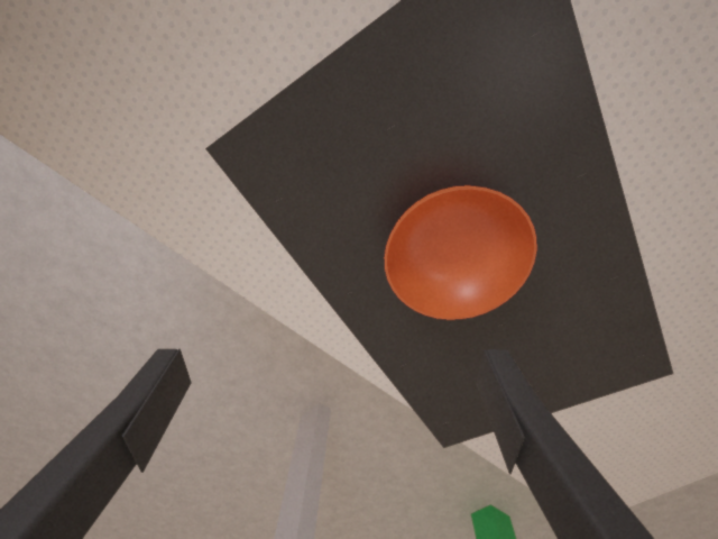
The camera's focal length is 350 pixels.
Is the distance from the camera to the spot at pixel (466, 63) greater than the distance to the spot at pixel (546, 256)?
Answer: No
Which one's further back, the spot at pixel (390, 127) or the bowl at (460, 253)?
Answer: The bowl at (460, 253)
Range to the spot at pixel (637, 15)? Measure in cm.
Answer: 35.0 centimeters
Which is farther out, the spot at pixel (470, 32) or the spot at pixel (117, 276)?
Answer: The spot at pixel (117, 276)
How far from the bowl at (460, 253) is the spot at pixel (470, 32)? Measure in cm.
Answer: 25.2 centimeters
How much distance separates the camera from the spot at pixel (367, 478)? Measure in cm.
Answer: 235.7 centimeters
